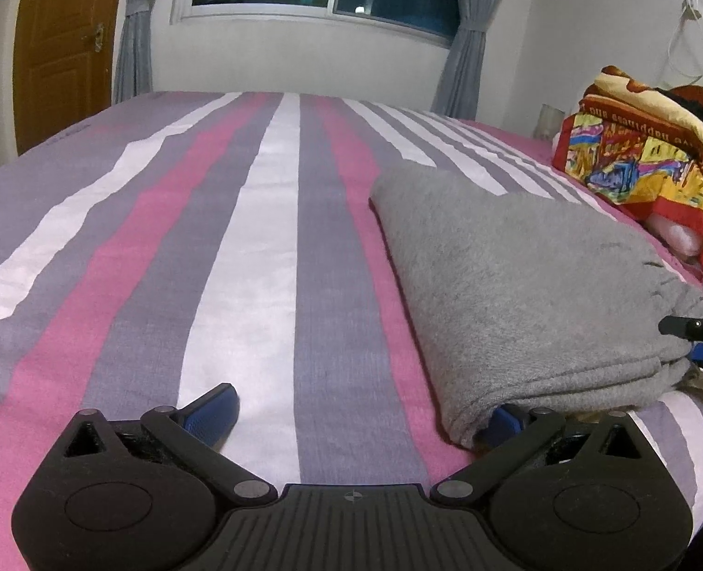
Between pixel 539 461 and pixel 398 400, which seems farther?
pixel 398 400

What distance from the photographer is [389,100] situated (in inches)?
71.44

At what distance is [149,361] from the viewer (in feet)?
0.464

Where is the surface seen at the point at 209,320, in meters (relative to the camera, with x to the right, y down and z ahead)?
(-0.074, 0.018, 0.169)

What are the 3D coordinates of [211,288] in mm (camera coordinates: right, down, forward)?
(-81, 1, 189)

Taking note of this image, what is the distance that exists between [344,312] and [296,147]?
0.326m

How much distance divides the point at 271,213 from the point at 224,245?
2.38 inches

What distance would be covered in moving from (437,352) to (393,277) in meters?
0.086

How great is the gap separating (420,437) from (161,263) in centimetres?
18.3

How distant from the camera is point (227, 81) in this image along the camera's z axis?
159.2 cm

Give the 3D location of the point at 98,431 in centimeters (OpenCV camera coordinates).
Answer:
(-6.6, 3.7, 6.5)

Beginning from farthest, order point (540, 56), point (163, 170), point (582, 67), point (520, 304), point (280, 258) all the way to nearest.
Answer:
point (540, 56) → point (582, 67) → point (163, 170) → point (280, 258) → point (520, 304)

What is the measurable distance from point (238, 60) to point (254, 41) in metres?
0.137

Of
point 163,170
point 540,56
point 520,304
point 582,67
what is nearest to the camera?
point 520,304

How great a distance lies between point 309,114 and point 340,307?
1.934 feet

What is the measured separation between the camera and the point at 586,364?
10.6cm

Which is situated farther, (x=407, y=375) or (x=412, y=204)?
(x=412, y=204)

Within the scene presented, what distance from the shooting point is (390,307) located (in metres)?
0.196

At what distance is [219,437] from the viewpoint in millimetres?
111

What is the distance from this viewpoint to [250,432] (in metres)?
0.125

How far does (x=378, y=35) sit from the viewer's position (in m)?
1.589

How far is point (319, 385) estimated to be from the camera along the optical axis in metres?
0.150
